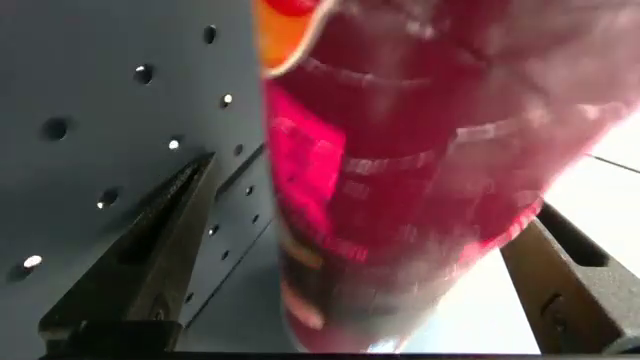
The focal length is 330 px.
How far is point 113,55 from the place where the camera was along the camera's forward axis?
7.3 cm

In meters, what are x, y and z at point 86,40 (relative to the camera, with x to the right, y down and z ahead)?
(-0.048, -0.030, 0.067)

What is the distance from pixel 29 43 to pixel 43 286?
6.1cm

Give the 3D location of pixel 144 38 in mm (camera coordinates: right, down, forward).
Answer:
(-41, -34, 76)

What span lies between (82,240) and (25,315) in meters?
0.022

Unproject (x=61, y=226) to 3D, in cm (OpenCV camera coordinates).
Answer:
(-6.4, 1.0, 8.1)

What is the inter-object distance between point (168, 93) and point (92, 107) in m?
0.018

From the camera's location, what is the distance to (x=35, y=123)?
0.067 meters

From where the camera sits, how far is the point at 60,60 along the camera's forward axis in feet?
0.214

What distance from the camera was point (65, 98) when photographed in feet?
0.227

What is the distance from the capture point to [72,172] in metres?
0.078

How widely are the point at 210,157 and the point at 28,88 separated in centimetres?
5.4

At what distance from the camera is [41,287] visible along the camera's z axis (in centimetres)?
8.4

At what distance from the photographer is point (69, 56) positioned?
66 millimetres

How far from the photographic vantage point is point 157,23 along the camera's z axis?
0.253ft

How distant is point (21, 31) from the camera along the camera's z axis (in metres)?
0.058

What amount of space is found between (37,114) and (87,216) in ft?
0.101
